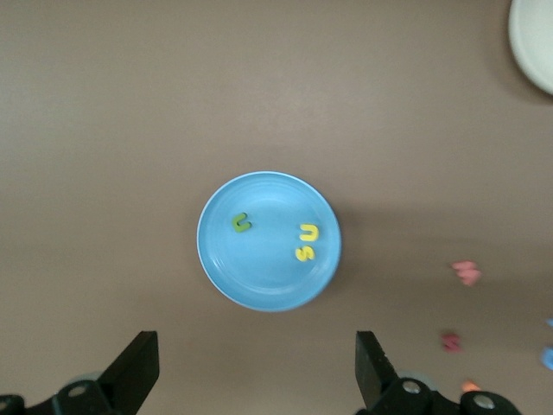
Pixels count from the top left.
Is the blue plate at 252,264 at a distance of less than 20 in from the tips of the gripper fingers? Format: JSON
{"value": true}
